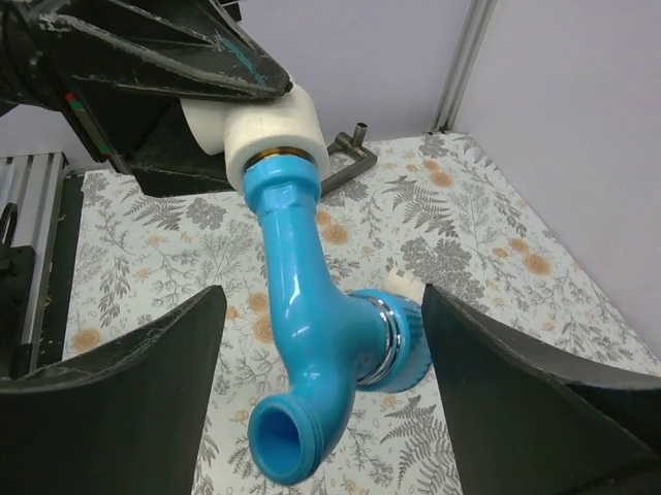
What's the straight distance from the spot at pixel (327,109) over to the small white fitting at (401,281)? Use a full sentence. The vector from the spot at pixel (327,109) to the small white fitting at (401,281) has a length of 40.6 cm.
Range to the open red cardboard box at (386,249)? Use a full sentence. I don't see any open red cardboard box in this image.
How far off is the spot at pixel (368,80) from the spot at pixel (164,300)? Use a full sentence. The estimated distance from the spot at pixel (368,80) to the spot at pixel (164,300) is 52.5 cm.
